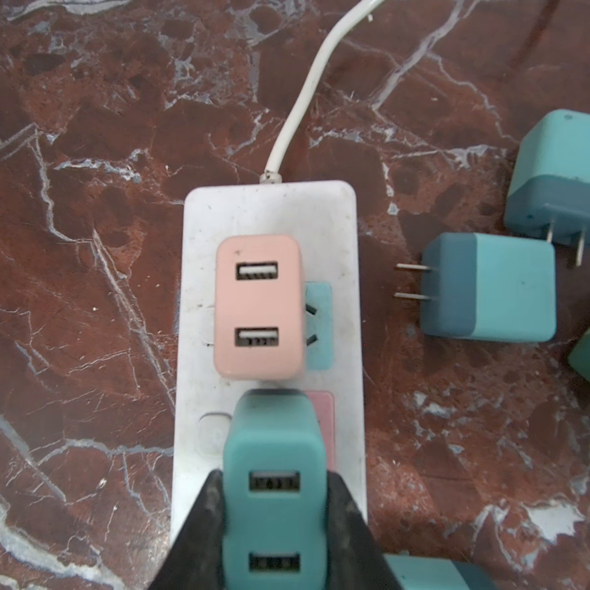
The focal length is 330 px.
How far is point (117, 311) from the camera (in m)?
0.18
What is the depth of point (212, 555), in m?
0.06
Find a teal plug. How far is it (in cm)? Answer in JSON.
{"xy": [270, 445], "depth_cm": 8.2}
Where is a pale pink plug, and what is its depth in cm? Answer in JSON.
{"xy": [259, 307], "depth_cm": 9.5}
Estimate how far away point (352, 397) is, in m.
0.13
